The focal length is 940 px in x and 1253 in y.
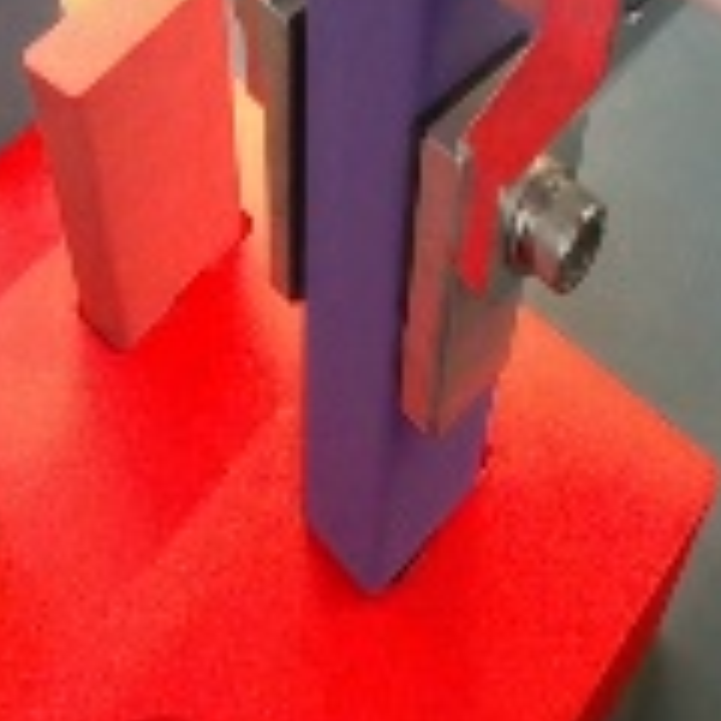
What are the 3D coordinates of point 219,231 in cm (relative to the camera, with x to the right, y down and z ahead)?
(-3.2, -2.2, 21.7)

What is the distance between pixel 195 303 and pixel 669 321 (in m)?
0.14

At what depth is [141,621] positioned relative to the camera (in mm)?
173

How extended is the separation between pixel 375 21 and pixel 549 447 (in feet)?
0.32

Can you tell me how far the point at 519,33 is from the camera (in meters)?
0.13

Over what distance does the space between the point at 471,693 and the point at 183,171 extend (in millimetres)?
99

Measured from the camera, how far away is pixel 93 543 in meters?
0.18

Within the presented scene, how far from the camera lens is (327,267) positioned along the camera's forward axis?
0.478 feet

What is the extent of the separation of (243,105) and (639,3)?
163mm

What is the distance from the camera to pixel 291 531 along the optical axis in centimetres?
18.4

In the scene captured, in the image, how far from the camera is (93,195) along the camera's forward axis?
182 mm

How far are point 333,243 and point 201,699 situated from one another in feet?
0.22

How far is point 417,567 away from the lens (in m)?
0.18

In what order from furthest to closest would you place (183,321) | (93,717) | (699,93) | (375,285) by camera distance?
(699,93) > (183,321) > (93,717) > (375,285)

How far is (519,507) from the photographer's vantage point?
18.8 centimetres

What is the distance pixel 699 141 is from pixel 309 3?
0.23m

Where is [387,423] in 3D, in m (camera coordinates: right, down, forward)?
(0.004, 0.008, 0.153)

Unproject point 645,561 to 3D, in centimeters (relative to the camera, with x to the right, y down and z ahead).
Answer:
(5.5, 3.0, 18.3)

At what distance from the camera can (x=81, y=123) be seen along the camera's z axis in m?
0.17

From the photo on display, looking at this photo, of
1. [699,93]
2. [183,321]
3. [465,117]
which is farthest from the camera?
[699,93]

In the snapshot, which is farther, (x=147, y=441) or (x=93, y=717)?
(x=147, y=441)

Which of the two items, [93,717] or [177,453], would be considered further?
[177,453]

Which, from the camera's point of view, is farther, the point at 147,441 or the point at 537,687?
the point at 147,441
